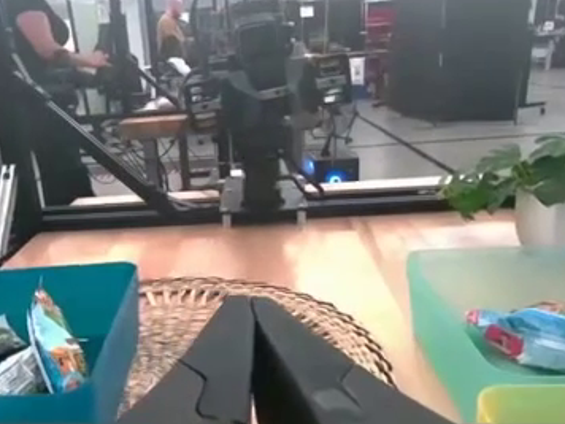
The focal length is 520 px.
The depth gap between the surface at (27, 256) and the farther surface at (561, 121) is four hundred three centimetres.
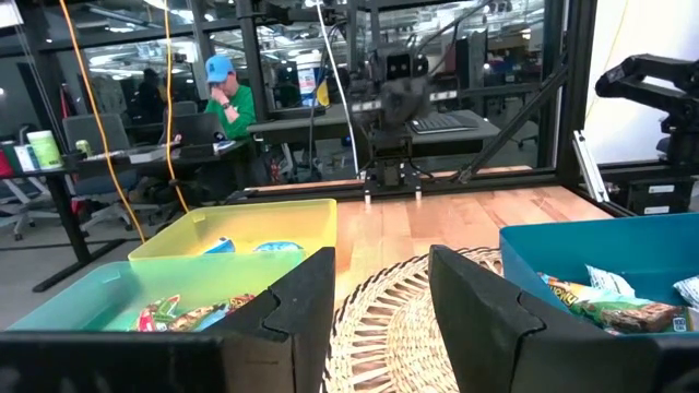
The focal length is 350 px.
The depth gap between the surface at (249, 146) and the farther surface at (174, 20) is one hundred twelve centimetres.
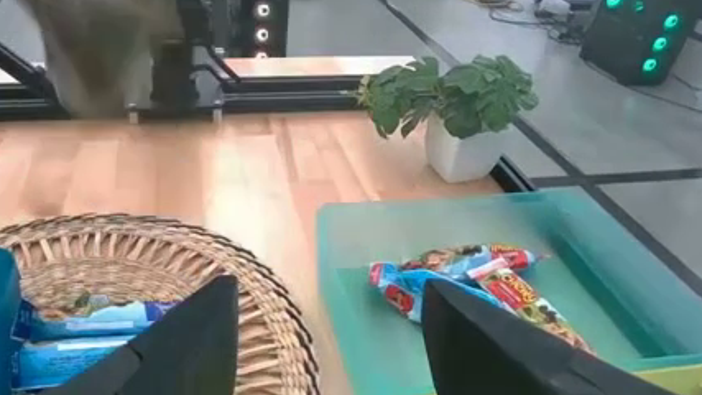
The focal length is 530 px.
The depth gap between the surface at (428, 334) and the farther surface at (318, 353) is thirty centimetres.
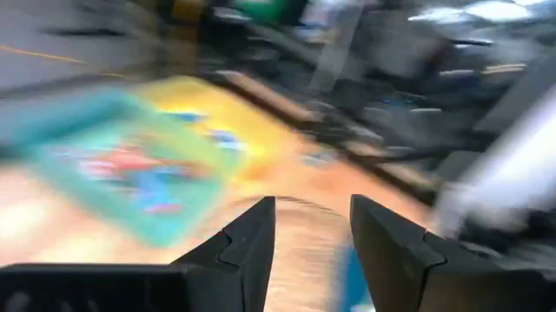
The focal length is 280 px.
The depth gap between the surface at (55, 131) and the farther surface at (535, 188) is thirty centimetres.
